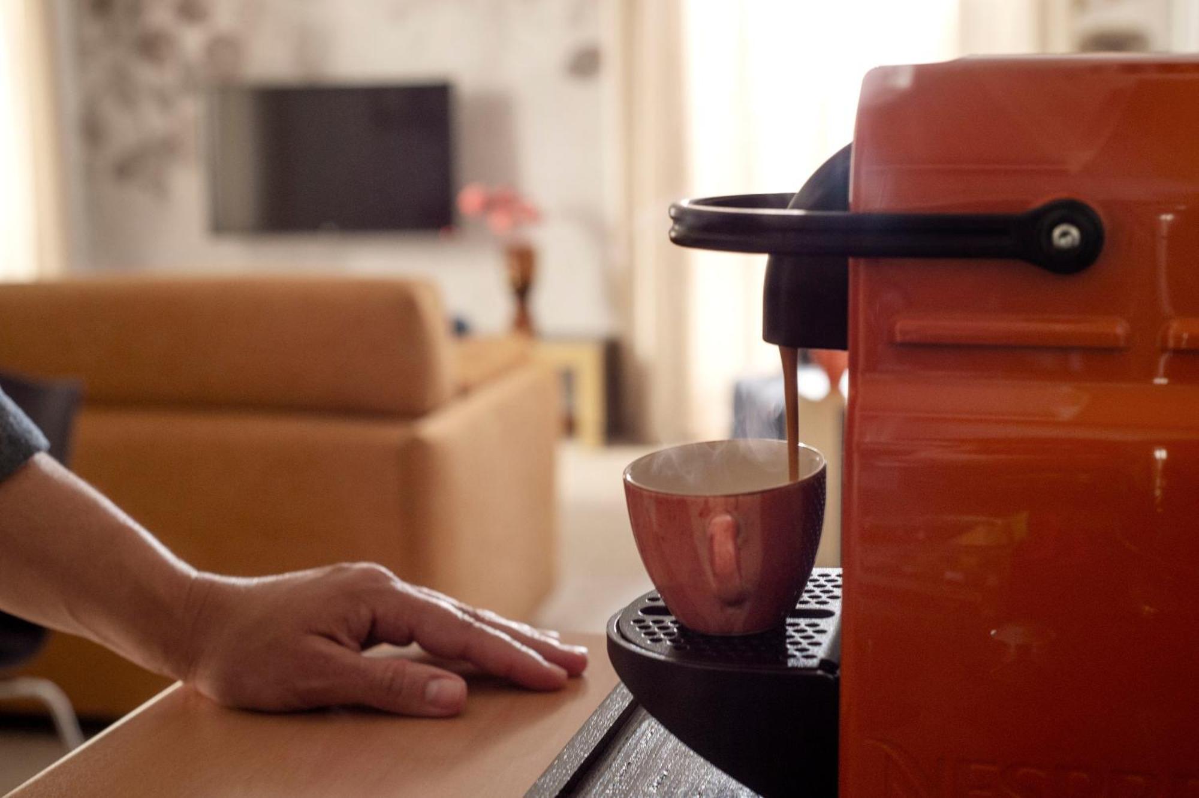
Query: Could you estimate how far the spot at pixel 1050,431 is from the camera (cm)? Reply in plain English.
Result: The depth of the spot at pixel 1050,431 is 63 cm.
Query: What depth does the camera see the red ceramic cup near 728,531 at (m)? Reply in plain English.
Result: The red ceramic cup near 728,531 lies at roughly 0.68 m from the camera.
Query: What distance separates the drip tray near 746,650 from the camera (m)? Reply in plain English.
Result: The distance from the camera to the drip tray near 746,650 is 0.70 m.
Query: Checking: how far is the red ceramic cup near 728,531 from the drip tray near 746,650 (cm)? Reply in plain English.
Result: The red ceramic cup near 728,531 and the drip tray near 746,650 are 5 cm apart.
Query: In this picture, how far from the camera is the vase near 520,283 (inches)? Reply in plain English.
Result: In camera coordinates, the vase near 520,283 has a depth of 167 in.
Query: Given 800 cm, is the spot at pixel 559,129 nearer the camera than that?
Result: Yes.
